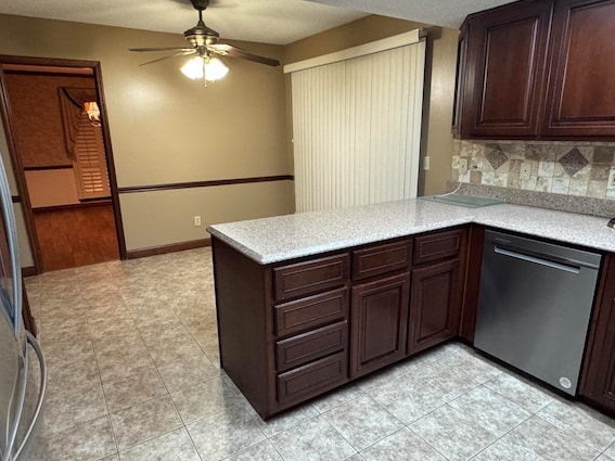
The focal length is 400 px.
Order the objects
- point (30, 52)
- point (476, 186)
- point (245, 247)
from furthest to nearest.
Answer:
point (30, 52) > point (476, 186) > point (245, 247)

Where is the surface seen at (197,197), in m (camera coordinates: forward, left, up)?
(4.77, 1.31, 0.39)

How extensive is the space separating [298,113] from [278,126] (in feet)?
1.56

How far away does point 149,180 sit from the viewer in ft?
14.5

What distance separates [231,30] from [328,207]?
7.05ft

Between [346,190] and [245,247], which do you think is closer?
[245,247]

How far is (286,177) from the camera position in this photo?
534cm

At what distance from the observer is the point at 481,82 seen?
248cm

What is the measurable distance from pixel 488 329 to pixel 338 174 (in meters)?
2.40

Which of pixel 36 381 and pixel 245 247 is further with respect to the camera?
pixel 245 247

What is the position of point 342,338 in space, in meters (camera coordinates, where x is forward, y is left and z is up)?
(2.01, -0.18, -0.55)

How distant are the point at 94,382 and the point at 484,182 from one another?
9.40ft

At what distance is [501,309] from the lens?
7.40 feet

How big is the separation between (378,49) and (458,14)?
1.10m

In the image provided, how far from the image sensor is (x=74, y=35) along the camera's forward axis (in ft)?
12.5

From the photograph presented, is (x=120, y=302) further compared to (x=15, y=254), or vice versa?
(x=120, y=302)

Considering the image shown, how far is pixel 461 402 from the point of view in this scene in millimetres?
2039

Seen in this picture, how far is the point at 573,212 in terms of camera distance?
2432mm

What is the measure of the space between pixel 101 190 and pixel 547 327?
7.54 m

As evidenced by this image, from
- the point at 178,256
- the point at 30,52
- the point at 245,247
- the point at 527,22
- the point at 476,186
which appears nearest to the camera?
the point at 245,247

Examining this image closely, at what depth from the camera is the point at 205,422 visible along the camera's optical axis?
193 centimetres

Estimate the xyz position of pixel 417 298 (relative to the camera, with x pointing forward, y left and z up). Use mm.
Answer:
(2266, -630, -394)

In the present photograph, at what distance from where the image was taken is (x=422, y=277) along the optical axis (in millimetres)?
2249
